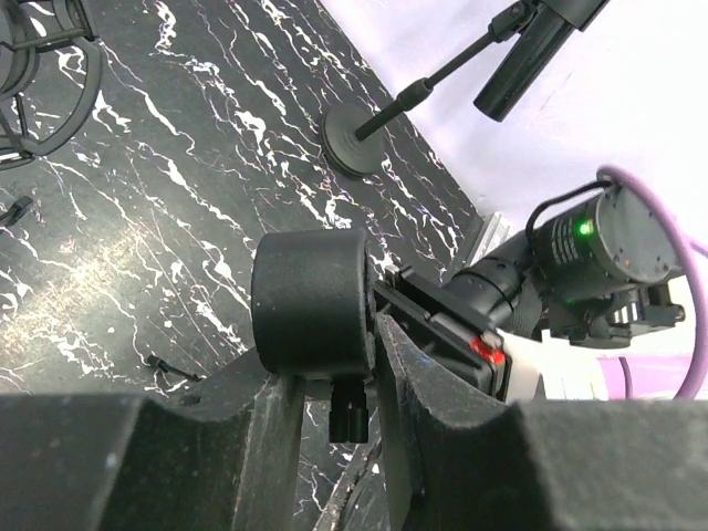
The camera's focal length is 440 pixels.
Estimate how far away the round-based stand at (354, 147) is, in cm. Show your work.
True span ≈ 10.7 cm
Endpoints: (344, 104), (361, 176)
Span in pixels = √((361 - 344)² + (176 - 104)²) = 74 px
Depth = focal length × true span / span in pixels = 440 × 10.7 / 74 = 63.6 cm
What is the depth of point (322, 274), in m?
0.094
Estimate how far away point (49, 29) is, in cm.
40.6
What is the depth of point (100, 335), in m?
0.374
